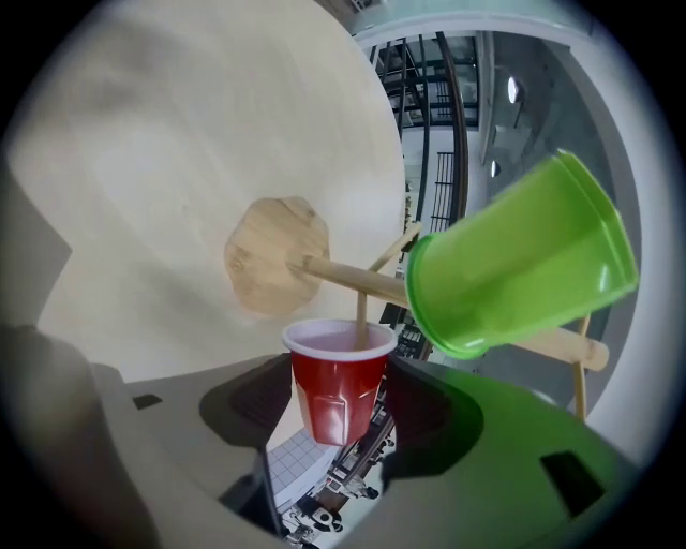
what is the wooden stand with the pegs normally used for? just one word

hanging

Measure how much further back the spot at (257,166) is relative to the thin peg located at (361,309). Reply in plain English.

The offset in depth of the spot at (257,166) relative to the thin peg located at (361,309) is 33 millimetres.

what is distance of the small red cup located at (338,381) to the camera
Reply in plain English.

From the viewpoint of this photo, the small red cup located at (338,381) is 74 millimetres away.

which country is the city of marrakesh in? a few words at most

morocco

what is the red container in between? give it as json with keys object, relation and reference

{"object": "red container", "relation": "between", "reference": "gripper fingers"}

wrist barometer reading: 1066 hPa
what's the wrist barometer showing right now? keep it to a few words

1066 hPa

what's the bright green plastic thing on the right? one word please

cup

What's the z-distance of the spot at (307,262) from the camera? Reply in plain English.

From where the picture was taken, the spot at (307,262) is about 174 millimetres away.

